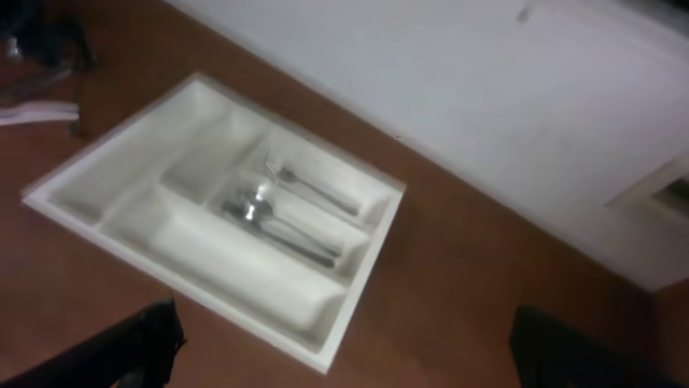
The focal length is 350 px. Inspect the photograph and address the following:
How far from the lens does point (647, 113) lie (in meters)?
0.57

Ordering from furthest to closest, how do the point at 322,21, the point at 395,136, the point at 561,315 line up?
the point at 395,136, the point at 322,21, the point at 561,315

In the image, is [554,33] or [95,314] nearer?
[95,314]

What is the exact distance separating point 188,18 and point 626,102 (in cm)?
91.9

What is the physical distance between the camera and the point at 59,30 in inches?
15.91

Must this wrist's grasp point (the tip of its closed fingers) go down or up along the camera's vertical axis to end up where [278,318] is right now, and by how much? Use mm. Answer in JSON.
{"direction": "down", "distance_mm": 140}

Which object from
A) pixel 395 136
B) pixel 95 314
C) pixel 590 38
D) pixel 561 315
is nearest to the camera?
pixel 95 314

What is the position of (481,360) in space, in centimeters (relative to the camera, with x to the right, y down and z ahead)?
(21.7, 26.0, 53.7)

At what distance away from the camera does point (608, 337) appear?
634 millimetres

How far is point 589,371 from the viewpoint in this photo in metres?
0.07

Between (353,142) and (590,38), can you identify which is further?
(353,142)

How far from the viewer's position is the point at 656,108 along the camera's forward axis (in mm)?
558

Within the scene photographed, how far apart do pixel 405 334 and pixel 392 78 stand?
48.9 cm

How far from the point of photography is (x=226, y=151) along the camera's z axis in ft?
2.05

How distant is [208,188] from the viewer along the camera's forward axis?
0.57 meters

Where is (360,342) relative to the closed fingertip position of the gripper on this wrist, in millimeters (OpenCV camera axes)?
(27, 180, 407)

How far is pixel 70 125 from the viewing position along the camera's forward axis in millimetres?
571

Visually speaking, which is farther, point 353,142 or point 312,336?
point 353,142

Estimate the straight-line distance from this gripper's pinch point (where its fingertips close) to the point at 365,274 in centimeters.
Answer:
42.6

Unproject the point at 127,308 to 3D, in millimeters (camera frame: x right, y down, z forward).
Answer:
(-272, 148, 441)

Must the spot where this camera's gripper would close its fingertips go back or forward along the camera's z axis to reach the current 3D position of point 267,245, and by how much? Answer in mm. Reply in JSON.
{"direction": "forward", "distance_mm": 402}

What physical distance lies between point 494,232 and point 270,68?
61.1 centimetres

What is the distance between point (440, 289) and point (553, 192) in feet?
1.11

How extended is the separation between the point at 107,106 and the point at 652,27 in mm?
881

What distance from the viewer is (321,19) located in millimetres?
707

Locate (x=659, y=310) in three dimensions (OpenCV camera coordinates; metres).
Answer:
(0.652, 0.242, 0.710)

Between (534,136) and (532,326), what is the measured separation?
2.228 feet
